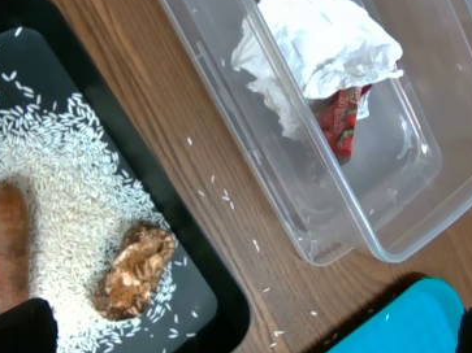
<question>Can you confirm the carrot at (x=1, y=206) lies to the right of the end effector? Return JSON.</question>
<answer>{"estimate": false}</answer>
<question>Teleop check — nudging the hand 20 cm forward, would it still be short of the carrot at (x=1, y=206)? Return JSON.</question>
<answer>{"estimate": false}</answer>
